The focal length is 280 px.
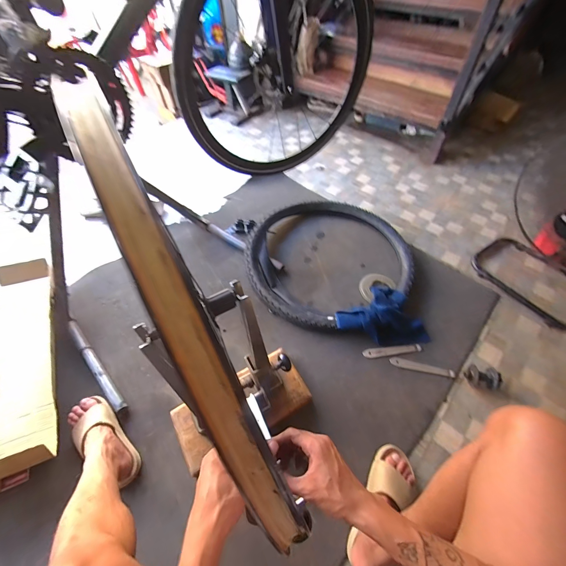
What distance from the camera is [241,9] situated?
1834 mm

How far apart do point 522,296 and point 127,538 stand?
136.5 centimetres

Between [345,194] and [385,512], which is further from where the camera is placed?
[345,194]

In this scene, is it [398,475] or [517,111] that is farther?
[517,111]

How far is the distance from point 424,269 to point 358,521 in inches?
38.05

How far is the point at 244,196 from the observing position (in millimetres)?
1504

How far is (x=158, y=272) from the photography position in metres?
0.15

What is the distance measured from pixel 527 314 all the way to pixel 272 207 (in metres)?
1.13

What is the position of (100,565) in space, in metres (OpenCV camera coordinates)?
(-0.217, 0.337, 0.331)

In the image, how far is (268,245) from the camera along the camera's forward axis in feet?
4.08

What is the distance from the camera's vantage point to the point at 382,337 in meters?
0.95

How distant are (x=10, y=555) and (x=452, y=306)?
1.45m

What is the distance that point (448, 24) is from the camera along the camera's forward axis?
1.73 m

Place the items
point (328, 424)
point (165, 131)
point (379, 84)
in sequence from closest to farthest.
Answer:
point (328, 424), point (379, 84), point (165, 131)

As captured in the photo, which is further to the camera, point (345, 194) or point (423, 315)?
point (345, 194)

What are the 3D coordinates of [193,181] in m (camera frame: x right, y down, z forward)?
(-0.522, -0.593, 1.615)

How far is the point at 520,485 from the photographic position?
0.37 meters

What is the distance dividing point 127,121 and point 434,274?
112.5 cm

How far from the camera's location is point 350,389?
88.3 cm

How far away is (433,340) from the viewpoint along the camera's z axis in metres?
0.96

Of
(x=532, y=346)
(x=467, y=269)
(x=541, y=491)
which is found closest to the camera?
(x=541, y=491)

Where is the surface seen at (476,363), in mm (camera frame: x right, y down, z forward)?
(656, 273, 942)

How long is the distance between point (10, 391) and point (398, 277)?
1.34 meters
